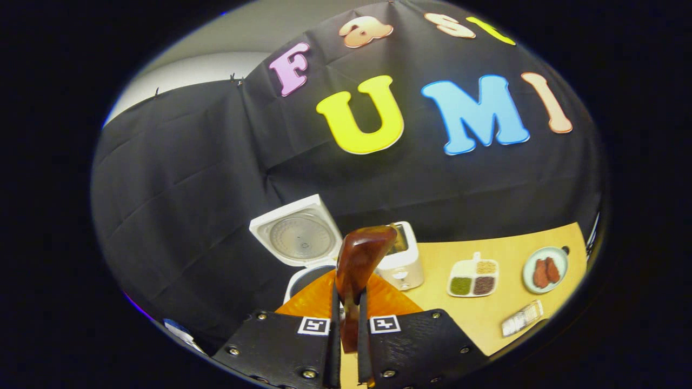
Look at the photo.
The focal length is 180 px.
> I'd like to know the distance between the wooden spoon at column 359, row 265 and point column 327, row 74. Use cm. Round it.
77
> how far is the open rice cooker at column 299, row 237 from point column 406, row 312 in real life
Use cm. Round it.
45
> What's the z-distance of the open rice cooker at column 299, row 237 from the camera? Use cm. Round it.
48
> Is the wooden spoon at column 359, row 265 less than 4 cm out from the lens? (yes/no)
No.
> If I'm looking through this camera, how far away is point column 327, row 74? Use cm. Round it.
54
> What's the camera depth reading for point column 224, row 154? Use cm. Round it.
87
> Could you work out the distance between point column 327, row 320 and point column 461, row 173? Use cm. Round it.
63
